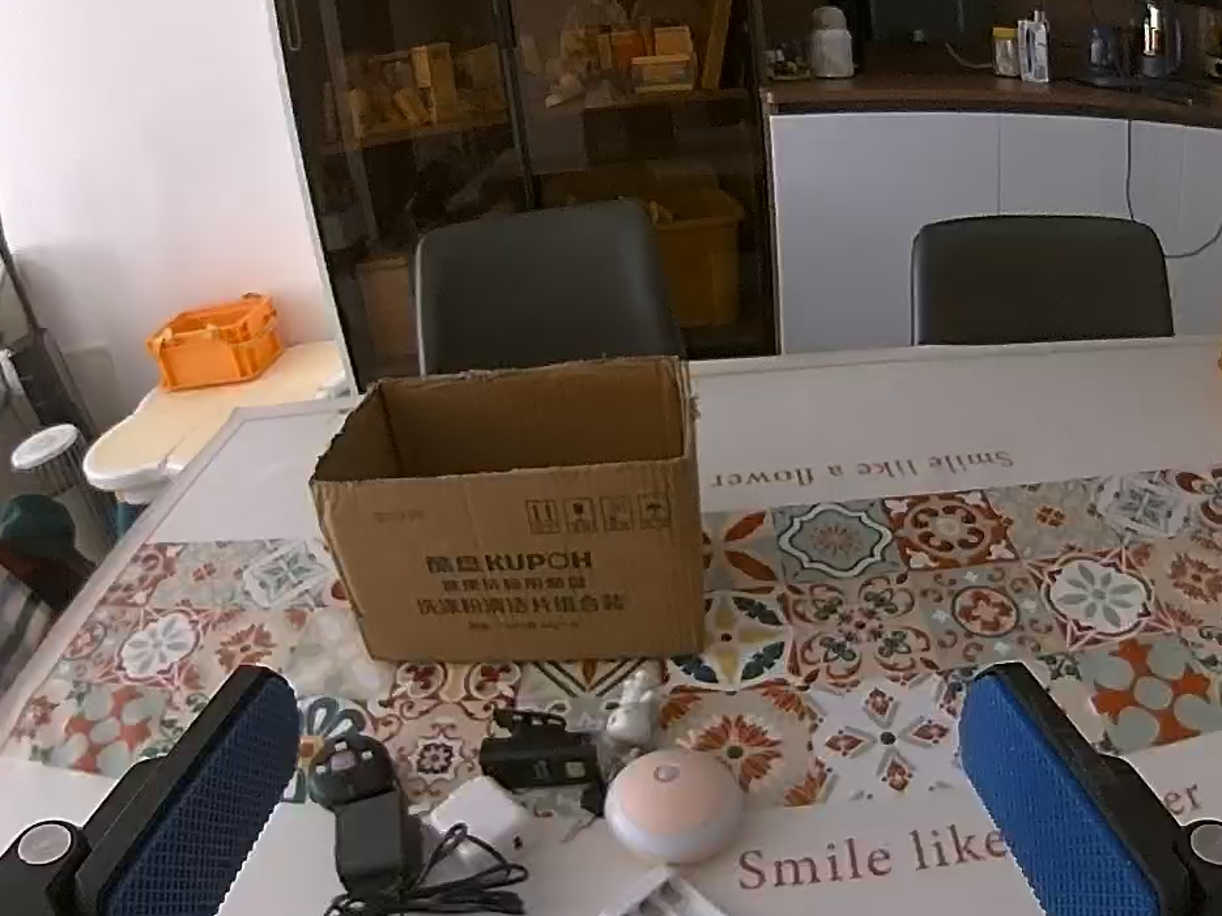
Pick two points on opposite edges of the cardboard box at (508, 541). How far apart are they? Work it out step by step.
Physical size ≈ 19.8 cm
Edge pixels: (498, 373), (515, 659)
Apparent size = √((515 - 498)² + (659 - 373)²) = 287 px
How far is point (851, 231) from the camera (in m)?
1.27
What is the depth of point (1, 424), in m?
1.75
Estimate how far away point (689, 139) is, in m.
1.39
